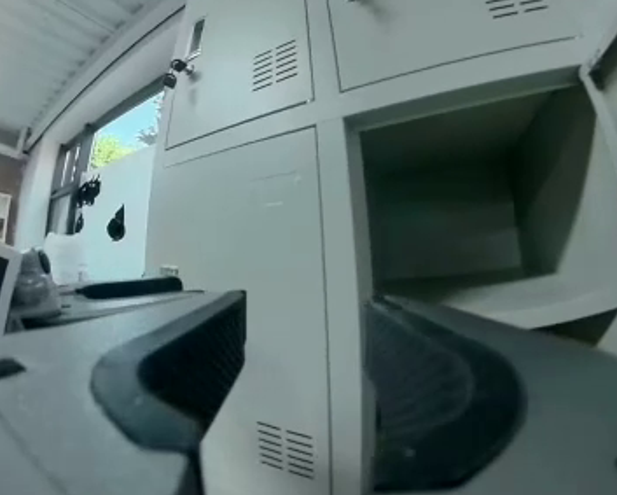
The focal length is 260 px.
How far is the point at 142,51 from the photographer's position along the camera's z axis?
4.184 ft

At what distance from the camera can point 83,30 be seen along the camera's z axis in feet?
3.88

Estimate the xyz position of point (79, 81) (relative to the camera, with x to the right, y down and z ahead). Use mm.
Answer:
(-2056, -1303, 1562)

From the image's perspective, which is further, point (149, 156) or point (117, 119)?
point (117, 119)

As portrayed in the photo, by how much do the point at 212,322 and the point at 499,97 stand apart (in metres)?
0.29

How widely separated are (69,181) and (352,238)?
3563 millimetres

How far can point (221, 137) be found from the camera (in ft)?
1.02

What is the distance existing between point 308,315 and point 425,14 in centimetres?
33.3

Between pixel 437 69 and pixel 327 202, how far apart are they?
6.65 inches

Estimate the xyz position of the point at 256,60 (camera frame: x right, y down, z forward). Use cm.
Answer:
(-7.2, -24.5, 28.9)

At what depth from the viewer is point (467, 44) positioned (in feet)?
0.59

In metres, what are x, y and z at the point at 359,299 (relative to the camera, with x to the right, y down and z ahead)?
(0.044, 0.047, 0.239)

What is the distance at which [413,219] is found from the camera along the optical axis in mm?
585

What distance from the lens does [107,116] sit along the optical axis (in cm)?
198.3

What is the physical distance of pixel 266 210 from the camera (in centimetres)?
27.9

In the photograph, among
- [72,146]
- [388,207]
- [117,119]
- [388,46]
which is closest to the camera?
[388,46]

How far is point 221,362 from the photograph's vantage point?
9.2 cm

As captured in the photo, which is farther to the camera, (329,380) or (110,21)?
(110,21)

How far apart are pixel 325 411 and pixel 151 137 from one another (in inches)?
79.87

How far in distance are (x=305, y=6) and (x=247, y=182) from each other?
0.26 metres

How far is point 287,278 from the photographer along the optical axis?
26.9 centimetres

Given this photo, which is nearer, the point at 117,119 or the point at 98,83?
the point at 98,83

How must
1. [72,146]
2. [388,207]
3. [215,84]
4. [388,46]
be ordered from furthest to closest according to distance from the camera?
[72,146], [388,207], [215,84], [388,46]
